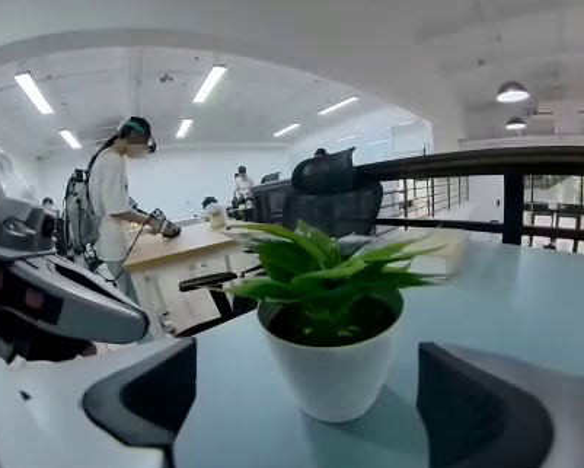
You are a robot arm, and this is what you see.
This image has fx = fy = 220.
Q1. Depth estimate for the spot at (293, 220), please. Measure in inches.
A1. 39.4 inches

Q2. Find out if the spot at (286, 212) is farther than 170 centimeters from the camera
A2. no

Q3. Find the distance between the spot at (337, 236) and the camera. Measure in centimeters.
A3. 78.1 centimeters

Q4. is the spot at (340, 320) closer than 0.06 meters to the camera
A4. no

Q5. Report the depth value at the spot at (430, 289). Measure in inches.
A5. 12.5 inches

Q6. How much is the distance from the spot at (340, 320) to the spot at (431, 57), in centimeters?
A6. 515.5 centimeters

